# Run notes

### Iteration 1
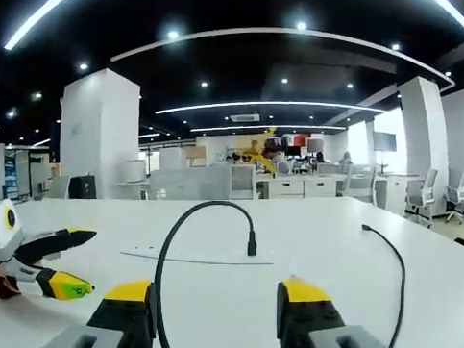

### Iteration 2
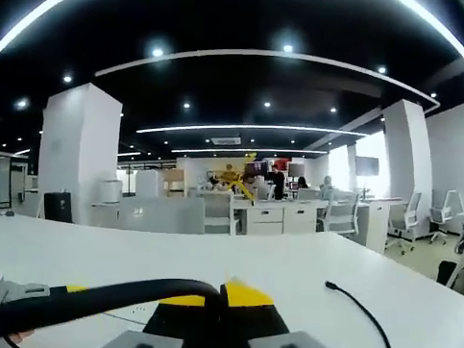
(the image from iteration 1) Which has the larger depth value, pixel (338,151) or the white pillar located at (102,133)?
pixel (338,151)
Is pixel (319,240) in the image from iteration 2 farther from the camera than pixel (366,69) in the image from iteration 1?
nope
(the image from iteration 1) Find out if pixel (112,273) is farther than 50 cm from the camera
nope
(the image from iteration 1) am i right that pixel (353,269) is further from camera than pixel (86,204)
nope
